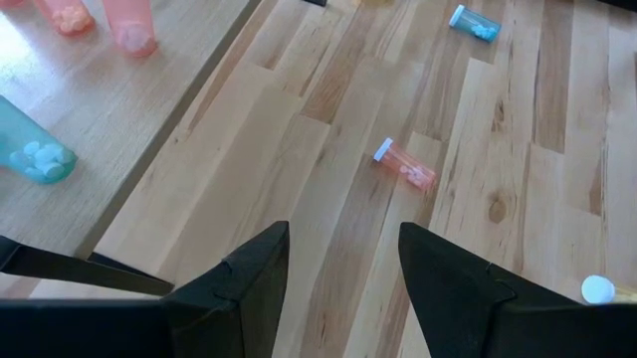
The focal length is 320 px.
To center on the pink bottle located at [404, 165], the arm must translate right.
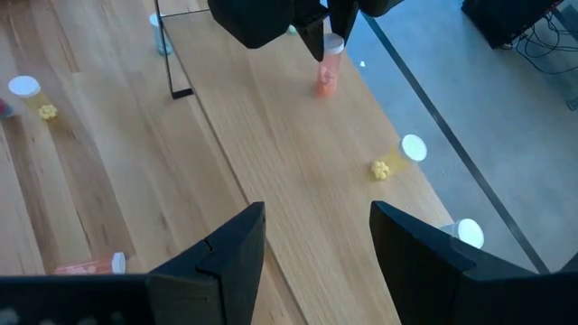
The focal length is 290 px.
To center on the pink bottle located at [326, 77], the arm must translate right.
